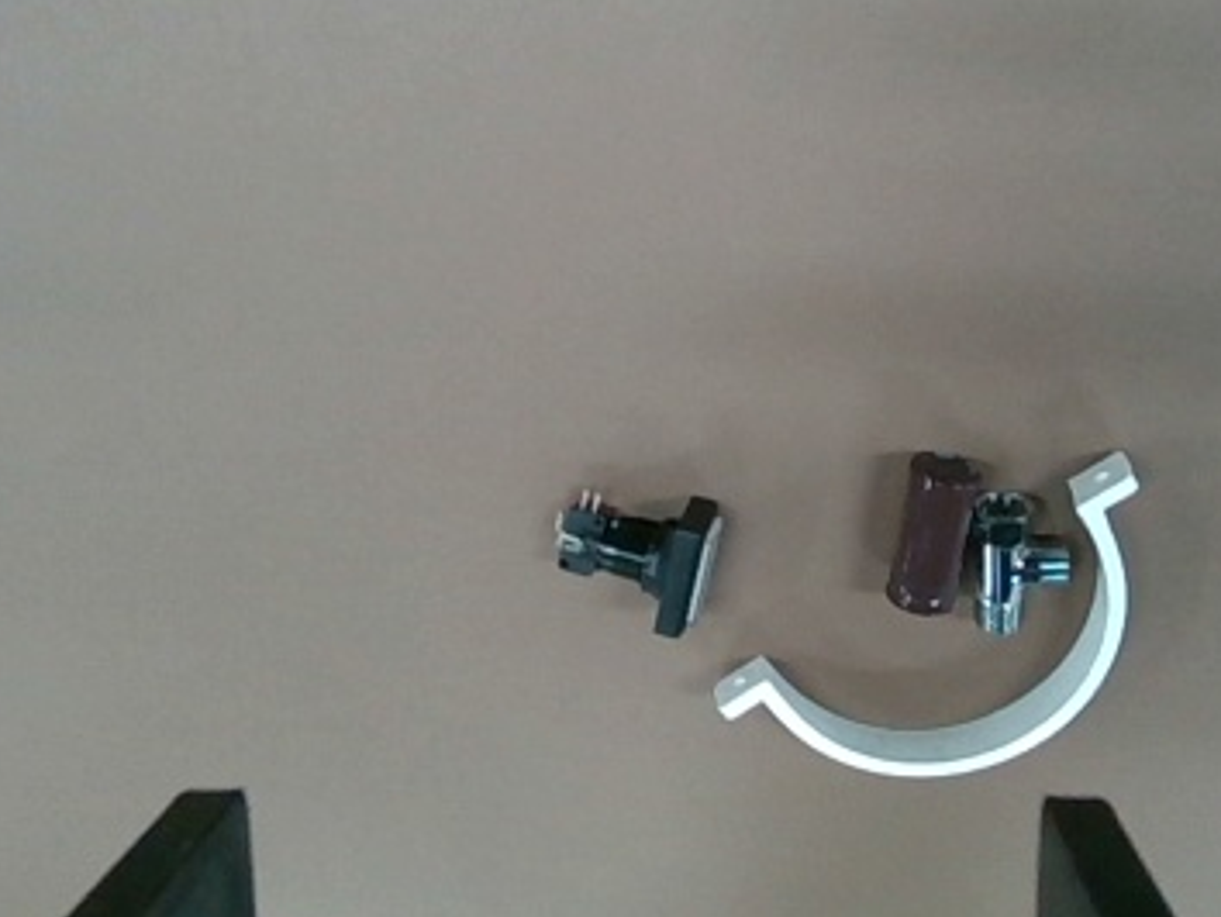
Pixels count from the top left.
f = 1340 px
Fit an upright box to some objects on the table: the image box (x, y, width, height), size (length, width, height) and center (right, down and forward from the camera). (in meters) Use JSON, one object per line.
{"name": "dark brown cylinder", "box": [886, 452, 97, 165], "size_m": [0.063, 0.028, 0.026], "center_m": [0.131, 0.029, 0.542]}

